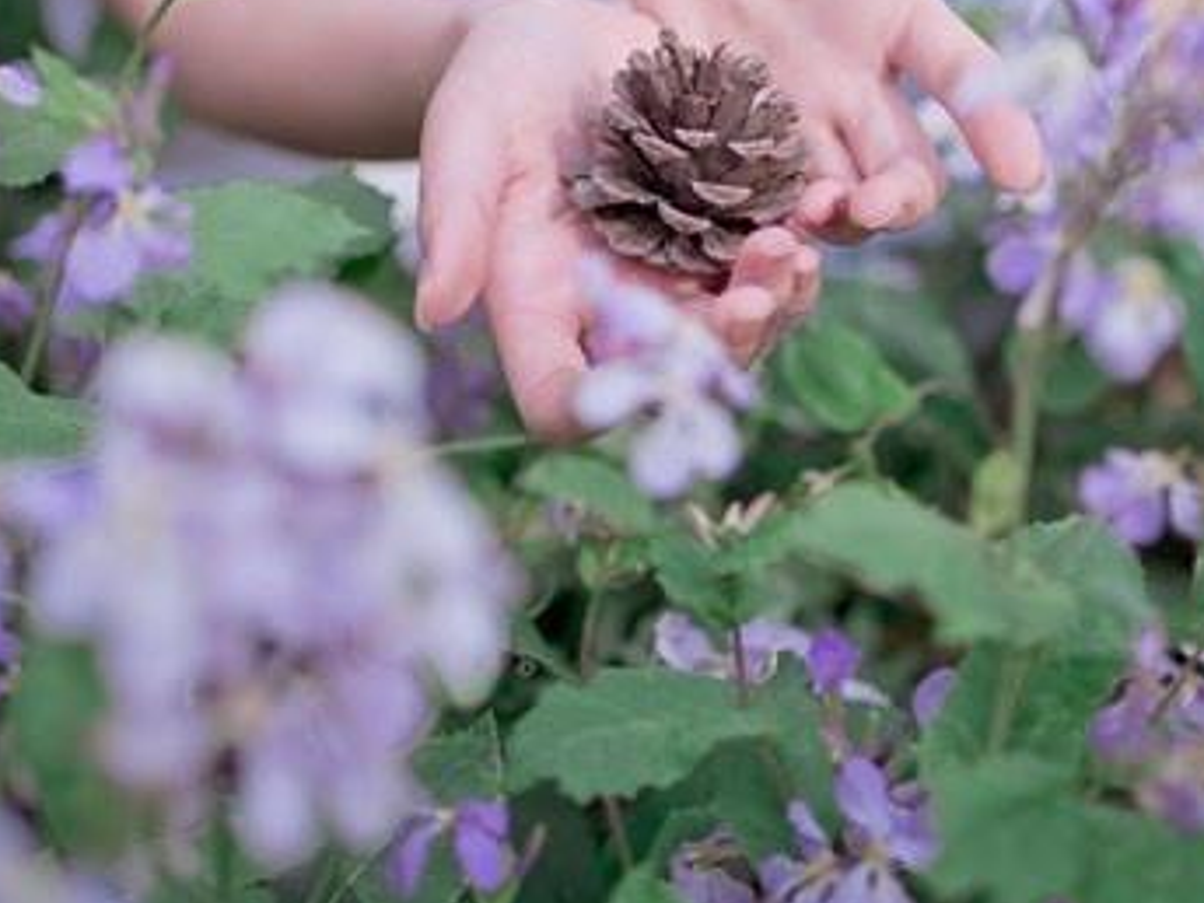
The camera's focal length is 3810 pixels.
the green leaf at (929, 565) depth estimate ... 73.1 cm
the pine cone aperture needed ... 5.3 cm
